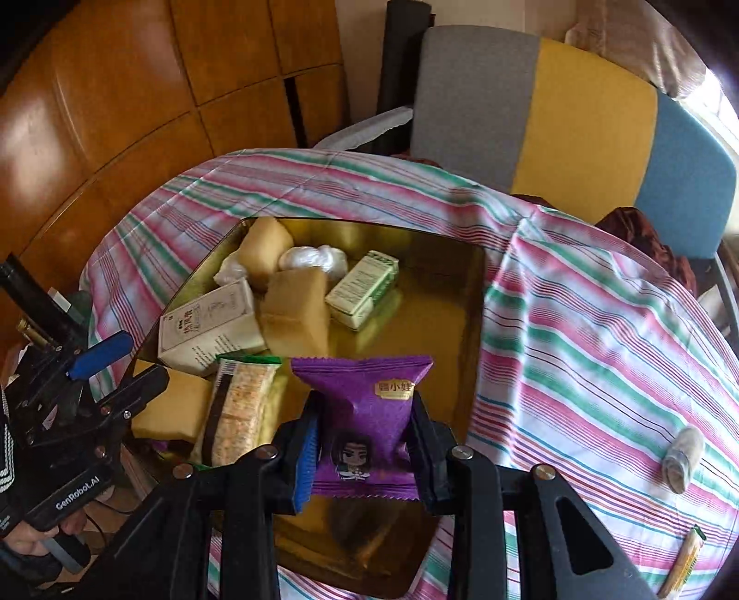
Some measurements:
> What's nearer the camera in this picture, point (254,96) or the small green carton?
the small green carton
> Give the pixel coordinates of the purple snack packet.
(364,415)
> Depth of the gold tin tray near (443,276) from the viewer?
275 mm
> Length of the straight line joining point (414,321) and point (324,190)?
274 mm
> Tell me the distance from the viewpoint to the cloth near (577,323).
228 mm
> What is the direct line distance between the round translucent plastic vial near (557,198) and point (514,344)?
There isn't a round translucent plastic vial in this view.
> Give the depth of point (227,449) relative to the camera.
168 mm
